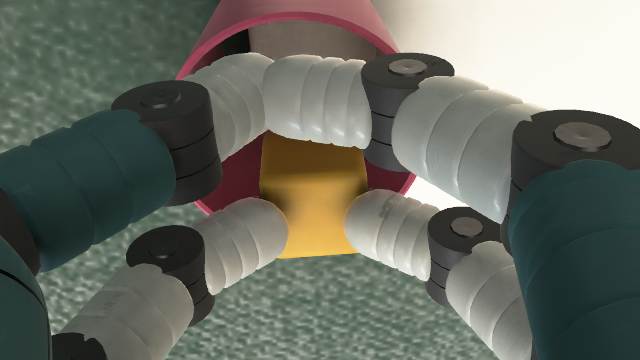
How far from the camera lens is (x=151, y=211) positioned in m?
0.098

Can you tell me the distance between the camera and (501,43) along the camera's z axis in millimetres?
220

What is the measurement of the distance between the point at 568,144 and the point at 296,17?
82 mm

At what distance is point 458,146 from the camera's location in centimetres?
9.0

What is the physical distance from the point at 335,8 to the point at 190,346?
0.222m

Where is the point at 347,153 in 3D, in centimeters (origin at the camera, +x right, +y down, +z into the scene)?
(0.7, -0.7, 15.0)

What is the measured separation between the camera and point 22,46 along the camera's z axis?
0.744 feet

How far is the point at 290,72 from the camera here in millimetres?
110

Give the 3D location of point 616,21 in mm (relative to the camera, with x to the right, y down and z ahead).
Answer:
(106, -57, 217)

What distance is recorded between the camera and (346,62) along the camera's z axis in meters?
0.110

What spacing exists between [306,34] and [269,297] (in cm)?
14.0

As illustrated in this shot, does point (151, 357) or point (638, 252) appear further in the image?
point (151, 357)

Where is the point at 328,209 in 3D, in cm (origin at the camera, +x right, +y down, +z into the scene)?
(0.2, 0.7, 14.8)

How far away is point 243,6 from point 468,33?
3.73 inches

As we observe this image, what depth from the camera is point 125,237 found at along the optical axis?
0.277m

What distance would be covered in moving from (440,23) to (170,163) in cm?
14.7

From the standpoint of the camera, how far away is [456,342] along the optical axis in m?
0.322

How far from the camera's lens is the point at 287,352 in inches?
12.66

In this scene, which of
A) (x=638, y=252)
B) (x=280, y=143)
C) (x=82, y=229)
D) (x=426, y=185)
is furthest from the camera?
(x=426, y=185)

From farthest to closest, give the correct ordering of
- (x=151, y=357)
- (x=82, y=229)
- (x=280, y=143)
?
(x=280, y=143), (x=151, y=357), (x=82, y=229)

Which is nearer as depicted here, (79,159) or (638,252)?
(638,252)

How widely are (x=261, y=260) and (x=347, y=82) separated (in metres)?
0.050

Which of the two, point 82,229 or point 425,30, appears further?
point 425,30
